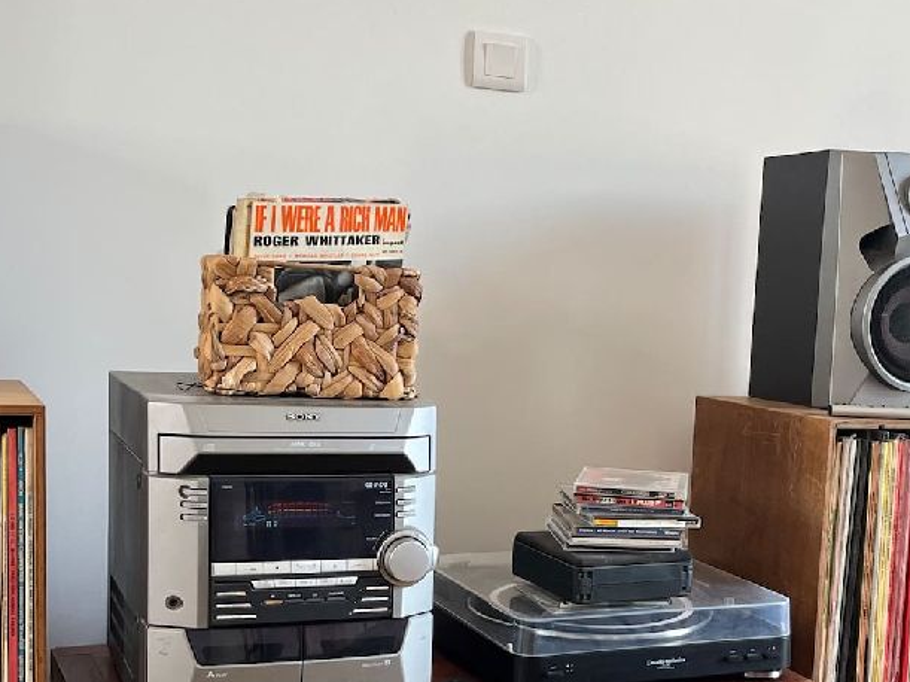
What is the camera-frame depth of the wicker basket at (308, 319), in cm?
160.2
